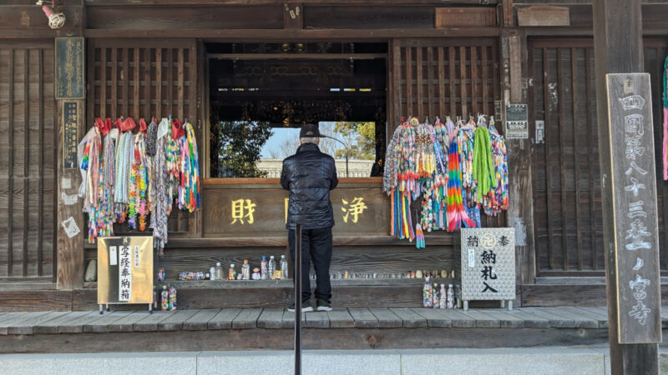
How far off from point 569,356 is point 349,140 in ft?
13.4

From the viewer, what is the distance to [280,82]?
7.82m

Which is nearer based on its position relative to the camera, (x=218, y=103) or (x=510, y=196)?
(x=510, y=196)

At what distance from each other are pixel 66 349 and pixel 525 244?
4.78 metres

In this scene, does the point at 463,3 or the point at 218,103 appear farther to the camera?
the point at 218,103

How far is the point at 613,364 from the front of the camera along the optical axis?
3.86 meters

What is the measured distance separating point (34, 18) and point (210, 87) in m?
2.10

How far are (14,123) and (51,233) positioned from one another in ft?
4.27

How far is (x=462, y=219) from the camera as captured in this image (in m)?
5.77

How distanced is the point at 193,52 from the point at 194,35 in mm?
192

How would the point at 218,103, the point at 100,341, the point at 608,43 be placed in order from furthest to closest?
the point at 218,103
the point at 100,341
the point at 608,43

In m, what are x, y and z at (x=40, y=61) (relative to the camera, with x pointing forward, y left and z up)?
(5.88, 3.29, 1.42)

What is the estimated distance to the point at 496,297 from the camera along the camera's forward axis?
17.7 ft

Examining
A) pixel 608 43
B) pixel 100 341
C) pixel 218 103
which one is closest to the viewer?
pixel 608 43

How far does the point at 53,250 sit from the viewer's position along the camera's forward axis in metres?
5.81

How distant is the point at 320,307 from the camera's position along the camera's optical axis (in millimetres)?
5320

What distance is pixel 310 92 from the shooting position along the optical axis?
8.00 meters

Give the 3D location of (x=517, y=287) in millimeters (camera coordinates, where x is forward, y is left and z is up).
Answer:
(5707, -1990, -1084)

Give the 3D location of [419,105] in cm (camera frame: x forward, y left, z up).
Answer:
(595, -97, 93)

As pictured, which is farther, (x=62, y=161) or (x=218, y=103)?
(x=218, y=103)

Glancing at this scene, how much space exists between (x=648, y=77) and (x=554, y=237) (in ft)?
8.53

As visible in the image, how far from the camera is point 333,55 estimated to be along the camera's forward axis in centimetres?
707

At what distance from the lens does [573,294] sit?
5777 millimetres
